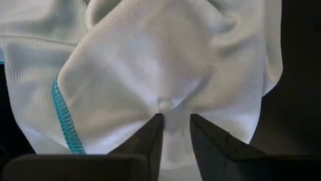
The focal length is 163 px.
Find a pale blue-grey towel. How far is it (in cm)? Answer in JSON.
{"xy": [165, 65], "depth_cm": 10.9}
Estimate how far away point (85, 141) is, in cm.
11.8
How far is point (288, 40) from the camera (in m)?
0.109
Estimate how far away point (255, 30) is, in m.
0.103
